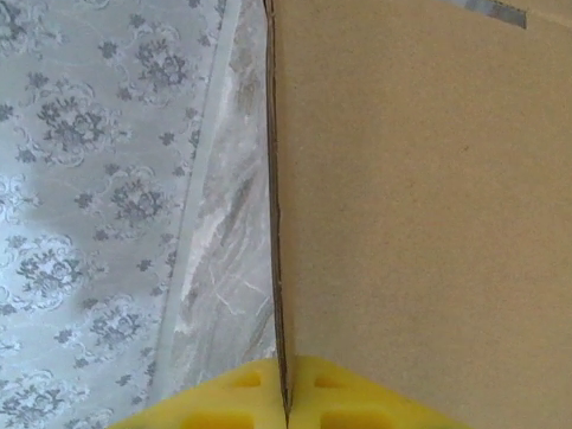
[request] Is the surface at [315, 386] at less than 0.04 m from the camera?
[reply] no
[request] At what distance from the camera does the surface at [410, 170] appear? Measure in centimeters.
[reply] approximately 15.1 cm
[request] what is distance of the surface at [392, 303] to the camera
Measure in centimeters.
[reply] approximately 14.4 cm
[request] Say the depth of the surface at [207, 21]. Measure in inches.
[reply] approximately 15.5 in
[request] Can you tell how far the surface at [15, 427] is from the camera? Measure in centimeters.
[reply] approximately 37.3 cm
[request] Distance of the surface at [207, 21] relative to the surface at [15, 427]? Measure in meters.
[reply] approximately 0.371 m
